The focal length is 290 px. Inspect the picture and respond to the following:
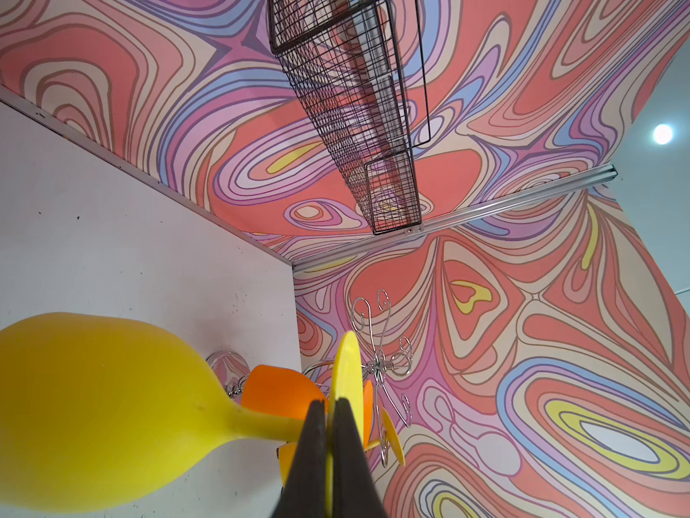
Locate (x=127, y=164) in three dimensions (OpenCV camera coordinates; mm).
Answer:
(-399, -162, 494)

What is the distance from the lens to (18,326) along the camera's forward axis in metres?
0.113

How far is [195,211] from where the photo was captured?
24.86 inches

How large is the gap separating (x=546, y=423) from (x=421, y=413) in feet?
0.920

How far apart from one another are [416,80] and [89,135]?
551mm

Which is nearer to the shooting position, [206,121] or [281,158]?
[206,121]

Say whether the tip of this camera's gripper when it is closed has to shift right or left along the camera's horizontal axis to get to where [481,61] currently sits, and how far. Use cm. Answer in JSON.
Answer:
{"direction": "right", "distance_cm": 23.3}

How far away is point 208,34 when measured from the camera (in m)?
0.365

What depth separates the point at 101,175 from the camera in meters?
0.431

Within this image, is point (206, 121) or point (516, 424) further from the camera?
point (516, 424)

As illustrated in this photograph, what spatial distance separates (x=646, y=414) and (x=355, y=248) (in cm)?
77.5

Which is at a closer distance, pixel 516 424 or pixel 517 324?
pixel 516 424

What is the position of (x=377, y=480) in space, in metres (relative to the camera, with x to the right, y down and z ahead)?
(0.083, 0.561, 0.803)

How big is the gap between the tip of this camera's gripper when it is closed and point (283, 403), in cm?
31.8

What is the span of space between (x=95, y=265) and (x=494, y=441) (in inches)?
35.65

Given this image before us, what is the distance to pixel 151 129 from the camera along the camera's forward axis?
460 mm

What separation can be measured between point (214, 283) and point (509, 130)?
71.8cm

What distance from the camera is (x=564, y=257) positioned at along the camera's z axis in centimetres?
81.2

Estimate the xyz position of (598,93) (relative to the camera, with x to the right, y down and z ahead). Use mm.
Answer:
(496, -305, 609)

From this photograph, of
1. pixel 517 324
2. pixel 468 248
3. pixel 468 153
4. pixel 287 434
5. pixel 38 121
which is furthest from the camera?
pixel 468 248

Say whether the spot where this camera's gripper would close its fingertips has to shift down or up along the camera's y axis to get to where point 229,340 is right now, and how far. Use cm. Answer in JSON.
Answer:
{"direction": "down", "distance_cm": 11.9}

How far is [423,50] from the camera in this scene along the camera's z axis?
45.5 cm

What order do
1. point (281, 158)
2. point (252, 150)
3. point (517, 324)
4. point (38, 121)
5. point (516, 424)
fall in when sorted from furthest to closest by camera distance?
1. point (517, 324)
2. point (516, 424)
3. point (281, 158)
4. point (252, 150)
5. point (38, 121)

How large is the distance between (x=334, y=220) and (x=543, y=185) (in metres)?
0.597

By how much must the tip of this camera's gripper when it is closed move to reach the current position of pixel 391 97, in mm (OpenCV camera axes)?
(79, -284, 359)

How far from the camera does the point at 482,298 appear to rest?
84.5 centimetres

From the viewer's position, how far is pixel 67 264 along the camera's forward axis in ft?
1.178
